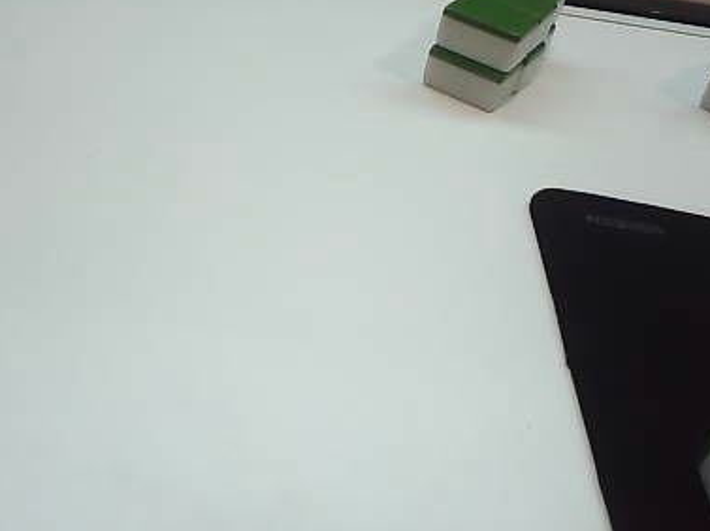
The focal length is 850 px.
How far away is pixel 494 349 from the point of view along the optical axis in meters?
0.311

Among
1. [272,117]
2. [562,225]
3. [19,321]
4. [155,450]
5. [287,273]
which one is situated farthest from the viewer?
[272,117]

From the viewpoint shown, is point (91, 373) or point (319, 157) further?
point (319, 157)

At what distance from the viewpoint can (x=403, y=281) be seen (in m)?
0.330

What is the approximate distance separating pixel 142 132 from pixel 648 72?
0.330m

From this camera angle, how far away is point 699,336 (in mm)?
334

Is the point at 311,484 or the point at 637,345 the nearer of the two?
the point at 311,484

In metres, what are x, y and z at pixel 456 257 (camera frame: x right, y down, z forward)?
(0.042, -0.004, 0.350)

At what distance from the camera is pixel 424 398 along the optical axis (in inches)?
11.19

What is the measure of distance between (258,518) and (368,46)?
0.326 m

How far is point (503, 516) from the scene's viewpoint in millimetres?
254

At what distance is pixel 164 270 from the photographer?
30.9 centimetres

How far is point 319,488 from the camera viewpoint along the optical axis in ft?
0.815

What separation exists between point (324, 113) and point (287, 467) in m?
0.217

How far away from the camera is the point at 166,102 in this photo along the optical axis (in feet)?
1.317

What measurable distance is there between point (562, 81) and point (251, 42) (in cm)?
18.4

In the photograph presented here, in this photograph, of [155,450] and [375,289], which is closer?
[155,450]

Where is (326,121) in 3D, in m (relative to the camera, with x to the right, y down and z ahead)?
(-0.014, -0.071, 0.416)

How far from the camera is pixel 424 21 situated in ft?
1.763

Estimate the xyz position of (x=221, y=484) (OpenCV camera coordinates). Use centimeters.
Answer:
(-3.8, 6.2, 24.3)

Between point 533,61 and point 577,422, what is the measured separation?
260mm

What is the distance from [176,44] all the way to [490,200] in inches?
7.43

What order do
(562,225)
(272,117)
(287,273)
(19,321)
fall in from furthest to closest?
1. (272,117)
2. (562,225)
3. (287,273)
4. (19,321)
